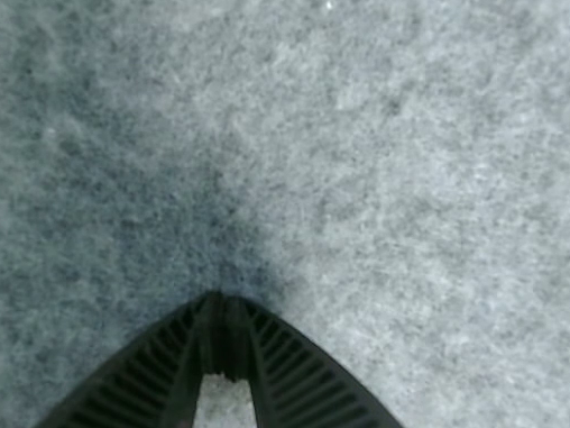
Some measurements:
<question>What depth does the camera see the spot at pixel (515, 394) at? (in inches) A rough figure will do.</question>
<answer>5 inches</answer>
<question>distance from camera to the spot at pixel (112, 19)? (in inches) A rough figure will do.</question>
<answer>5 inches</answer>
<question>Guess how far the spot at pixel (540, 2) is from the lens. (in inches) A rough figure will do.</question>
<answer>5 inches</answer>
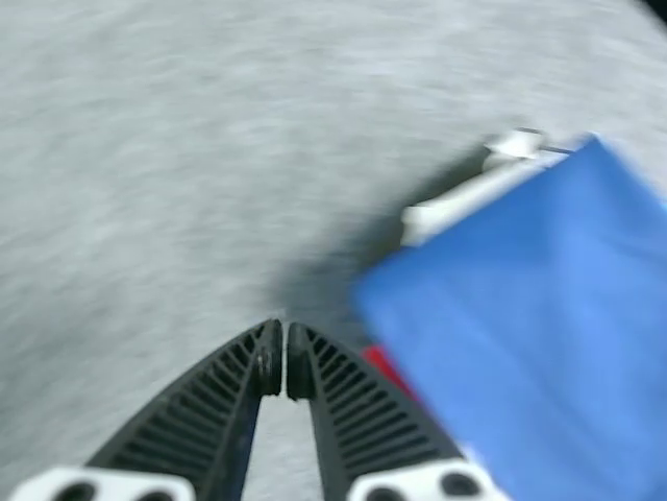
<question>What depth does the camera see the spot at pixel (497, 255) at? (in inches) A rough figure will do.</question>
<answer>8 inches</answer>
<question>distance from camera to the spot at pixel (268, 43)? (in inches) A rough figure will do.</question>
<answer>12 inches</answer>
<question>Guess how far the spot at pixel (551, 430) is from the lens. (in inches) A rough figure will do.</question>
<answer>8 inches</answer>
